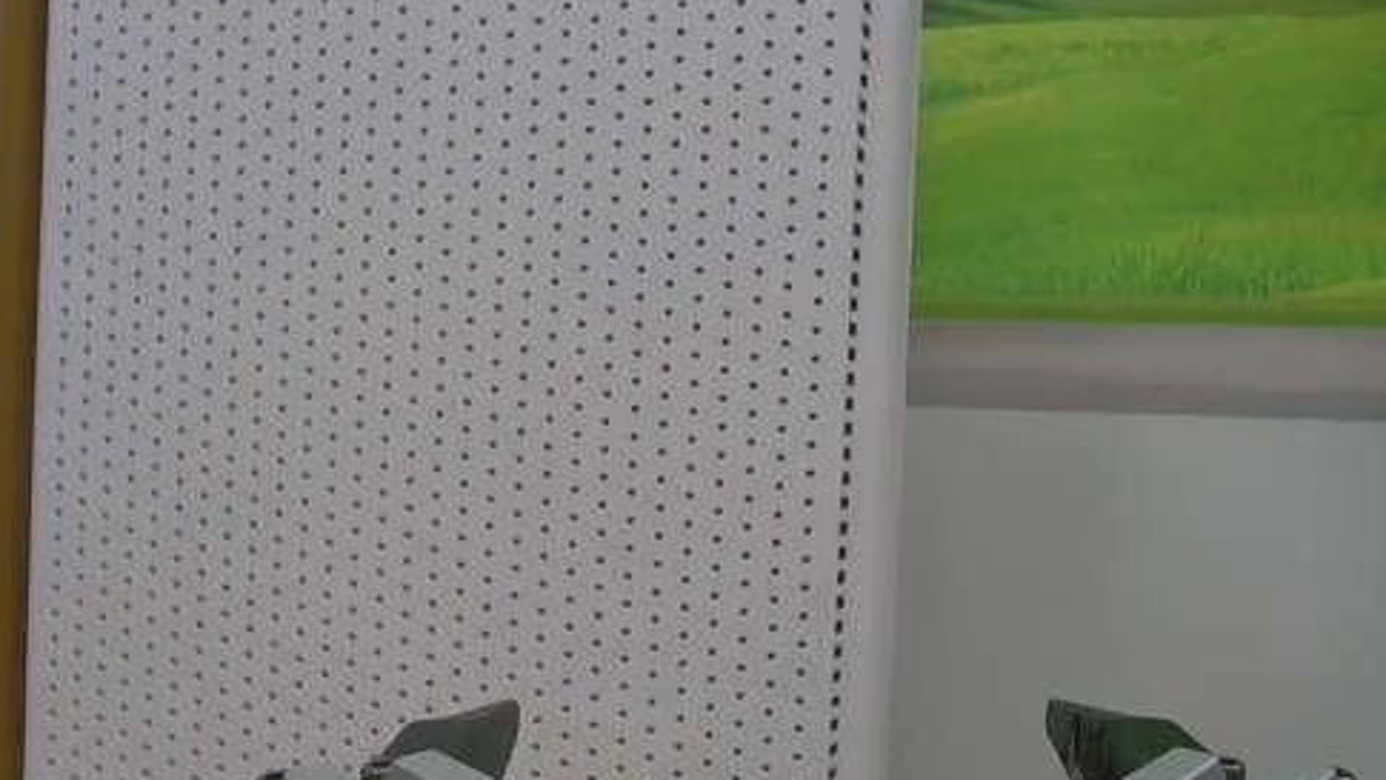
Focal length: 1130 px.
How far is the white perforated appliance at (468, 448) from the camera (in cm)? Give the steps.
Real size ≈ 53.1 cm
Edge pixels: (37, 439), (894, 457)
Size in pixels = sqrt((894 - 37)^2 + (457 - 439)^2) = 857 px
Distance = focal length * real size / size in pixels = 1130 * 53.1 / 857 = 70.0 cm
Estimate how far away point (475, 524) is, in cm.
65.7
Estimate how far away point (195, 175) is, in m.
0.68
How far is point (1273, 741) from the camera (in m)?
1.03
